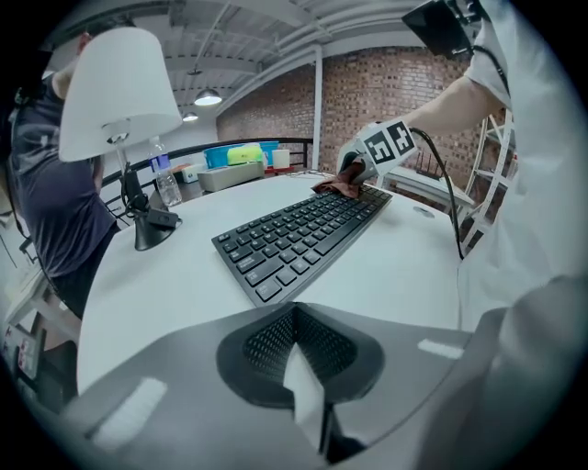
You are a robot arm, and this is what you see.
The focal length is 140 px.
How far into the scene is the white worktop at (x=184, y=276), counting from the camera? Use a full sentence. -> Looking through the camera, the white worktop at (x=184, y=276) is about 0.143 m away.
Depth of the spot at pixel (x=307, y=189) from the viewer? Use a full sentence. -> The spot at pixel (x=307, y=189) appears at a camera distance of 0.397 m.
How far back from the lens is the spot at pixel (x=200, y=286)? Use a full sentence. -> The range from the camera to the spot at pixel (x=200, y=286) is 0.134 m.
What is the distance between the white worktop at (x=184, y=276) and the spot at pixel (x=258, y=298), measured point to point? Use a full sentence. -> The direct distance between the white worktop at (x=184, y=276) and the spot at pixel (x=258, y=298) works out to 0.110 m.
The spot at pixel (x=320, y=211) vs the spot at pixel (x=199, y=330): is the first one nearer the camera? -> no
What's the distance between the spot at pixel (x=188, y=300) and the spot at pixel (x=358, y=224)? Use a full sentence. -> From the spot at pixel (x=188, y=300) to the spot at pixel (x=358, y=224) it is 0.250 m.
